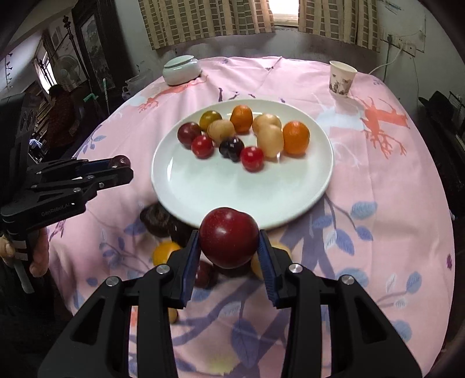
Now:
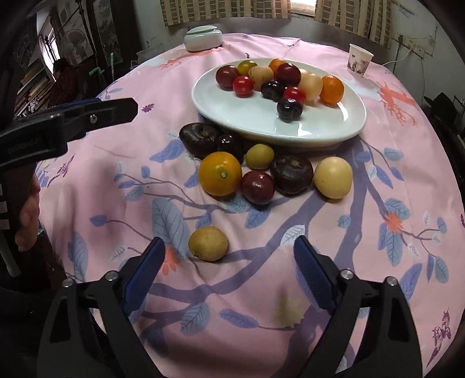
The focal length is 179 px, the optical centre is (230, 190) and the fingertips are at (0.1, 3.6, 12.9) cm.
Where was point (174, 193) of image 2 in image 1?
[141, 268]
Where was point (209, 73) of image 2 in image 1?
[173, 129]
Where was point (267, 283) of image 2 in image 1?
[206, 343]
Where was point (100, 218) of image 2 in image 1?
[93, 280]
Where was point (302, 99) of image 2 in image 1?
[259, 160]
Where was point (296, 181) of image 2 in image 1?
[232, 269]
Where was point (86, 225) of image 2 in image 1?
[84, 285]
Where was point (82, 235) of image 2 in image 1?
[82, 292]
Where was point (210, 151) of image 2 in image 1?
[165, 233]
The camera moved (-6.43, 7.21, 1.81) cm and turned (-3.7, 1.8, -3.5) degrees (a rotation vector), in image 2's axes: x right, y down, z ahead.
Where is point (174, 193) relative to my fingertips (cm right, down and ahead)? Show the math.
Match in image 1: (141, 268)
Lens distortion: too large to triangulate
Depth by eye ~ 16.6 cm
Right of the camera = (x - centre x) * depth / focal length = (174 - 230) * 16.6 / 179 = -5.2 cm
Down from the camera = (y - centre y) * depth / focal length = (193 - 190) * 16.6 / 179 = 0.3 cm
From the fingertips = (right, down, depth) - fingertips = (-5.2, 0.3, 16.6) - (0.1, 3.6, 12.9) = (-5.3, -3.3, 3.7) cm
Between the fingers? no
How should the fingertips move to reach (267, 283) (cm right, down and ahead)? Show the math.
Match in image 1: (206, 343)
Lens distortion: too large to triangulate
Depth by eye ~ 11.7 cm
Right of the camera ~ 2.8 cm
Down from the camera ~ 6.9 cm
From the fingertips = (right, down, depth) - fingertips = (2.8, 6.9, 11.7) - (0.1, 3.6, 12.9) = (2.7, 3.3, -1.2) cm
Between the fingers? no
